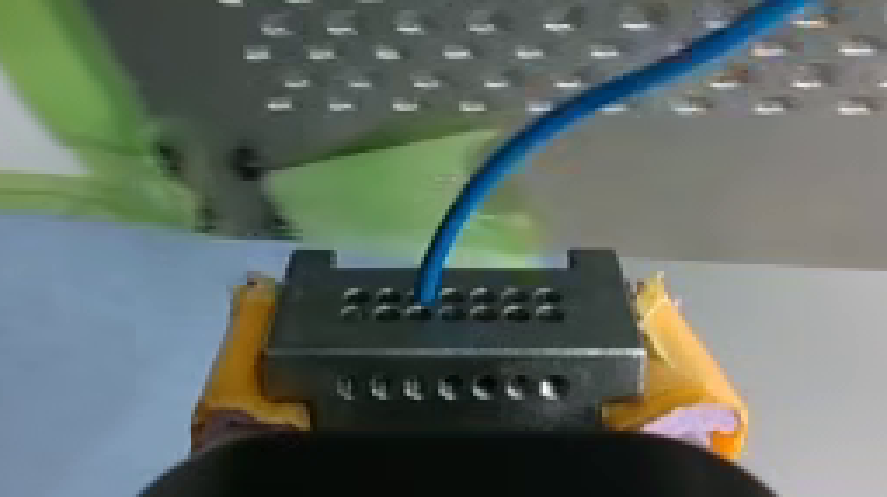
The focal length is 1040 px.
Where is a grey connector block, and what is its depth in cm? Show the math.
Pixel: (457, 331)
Edges: (266, 340), (641, 340)
Size in pixels = 641 - 266 = 375 px
Real size ≈ 4.0 cm
Depth = focal length * real size / size in pixels = 1040 * 4.0 / 375 = 11.1 cm
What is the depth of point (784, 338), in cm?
37.9
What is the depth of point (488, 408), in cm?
11.2
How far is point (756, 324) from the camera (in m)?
0.379
